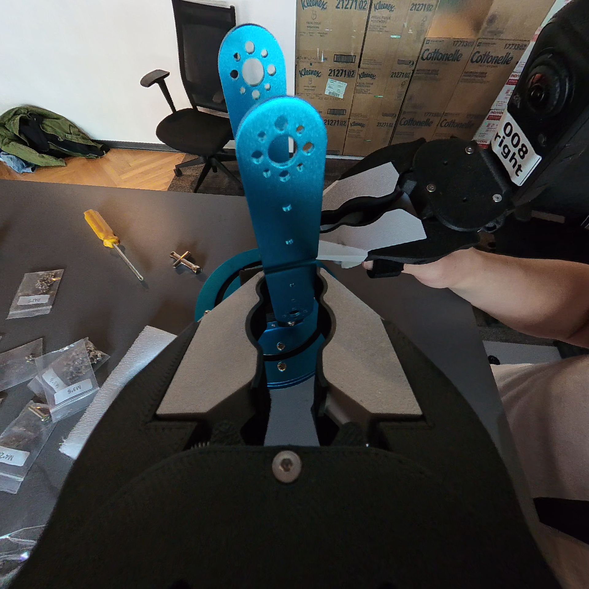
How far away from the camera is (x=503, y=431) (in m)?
0.22

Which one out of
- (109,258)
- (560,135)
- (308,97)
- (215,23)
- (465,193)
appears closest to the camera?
(560,135)

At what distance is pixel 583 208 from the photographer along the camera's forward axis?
124.2cm

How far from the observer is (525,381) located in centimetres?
25.8

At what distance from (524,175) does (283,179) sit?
16.4cm

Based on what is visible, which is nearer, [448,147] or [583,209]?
[448,147]

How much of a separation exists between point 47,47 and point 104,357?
9.456 ft

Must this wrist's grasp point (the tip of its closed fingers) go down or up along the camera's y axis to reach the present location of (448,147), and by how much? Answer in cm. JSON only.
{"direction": "up", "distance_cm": 8.9}

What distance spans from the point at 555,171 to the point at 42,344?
442mm

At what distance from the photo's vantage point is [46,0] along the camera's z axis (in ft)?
5.20

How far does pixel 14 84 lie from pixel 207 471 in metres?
3.43

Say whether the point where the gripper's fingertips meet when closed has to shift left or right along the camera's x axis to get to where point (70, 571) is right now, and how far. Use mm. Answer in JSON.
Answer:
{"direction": "left", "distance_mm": 34}

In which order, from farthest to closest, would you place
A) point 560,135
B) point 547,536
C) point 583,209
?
point 583,209 → point 547,536 → point 560,135

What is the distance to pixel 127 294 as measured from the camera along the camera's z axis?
285 mm

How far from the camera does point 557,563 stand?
0.18 m

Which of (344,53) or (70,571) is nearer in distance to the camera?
(70,571)

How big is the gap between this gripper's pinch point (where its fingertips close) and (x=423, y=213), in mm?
99

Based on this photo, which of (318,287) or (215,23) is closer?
(318,287)

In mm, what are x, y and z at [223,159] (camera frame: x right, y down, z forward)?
(-622, -1174, 2156)

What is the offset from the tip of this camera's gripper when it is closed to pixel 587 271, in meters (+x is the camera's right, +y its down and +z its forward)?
(0.318, -0.010, 0.115)

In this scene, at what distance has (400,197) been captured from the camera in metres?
0.19

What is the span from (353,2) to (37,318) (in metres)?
2.37

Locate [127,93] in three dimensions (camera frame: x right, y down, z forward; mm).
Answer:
(-1357, -1633, 2007)

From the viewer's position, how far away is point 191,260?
0.31 meters

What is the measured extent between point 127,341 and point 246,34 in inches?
10.67

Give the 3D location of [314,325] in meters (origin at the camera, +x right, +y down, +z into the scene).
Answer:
(0.015, 0.023, 0.185)

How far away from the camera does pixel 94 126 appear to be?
7.357 ft
